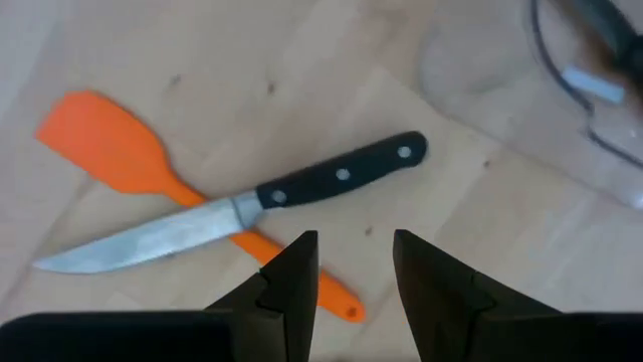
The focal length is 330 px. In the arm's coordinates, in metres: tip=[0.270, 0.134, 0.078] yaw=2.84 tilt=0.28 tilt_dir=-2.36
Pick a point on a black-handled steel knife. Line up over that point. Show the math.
Black-handled steel knife: at (342, 176)
Where the gripper would land: (323, 203)
Error right in the image ≈ 0.007 m
Error up in the image ≈ 0.017 m
Image right, in the arm's axes = (cos(yaw), sin(yaw)) = (cos(2.84), sin(2.84)) = (-0.955, 0.297)
Image up, in the arm's axes = (-sin(yaw), cos(yaw)) = (-0.297, -0.955)
Move = error right × image right + error up × image up = 0.007 × (-0.955, 0.297) + 0.017 × (-0.297, -0.955) = (-0.012, -0.014) m
New position = tip + move = (0.270, 0.134) + (-0.012, -0.014) = (0.258, 0.120) m
Length of the move = √((-0.012)² + (-0.014)²) = 0.018 m
Already lined up (within 0.02 m)? 0.018 < 0.02, so yes
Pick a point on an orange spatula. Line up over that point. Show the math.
Orange spatula: at (111, 151)
Where the gripper would land: (323, 203)
Error right in the image ≈ -0.114 m
Error up in the image ≈ 0.030 m
Image right, in the arm's axes = (cos(yaw), sin(yaw)) = (cos(2.84), sin(2.84)) = (-0.955, 0.297)
Image up, in the arm's axes = (-sin(yaw), cos(yaw)) = (-0.297, -0.955)
Move = error right × image right + error up × image up = -0.114 × (-0.955, 0.297) + 0.030 × (-0.297, -0.955) = (0.100, -0.063) m
New position = tip + move = (0.270, 0.134) + (0.100, -0.063) = (0.370, 0.071) m
Length of the move = √(0.100² + (-0.063)²) = 0.118 m
Already lined up (within 0.02 m)? 0.118 ≥ 0.02, so no
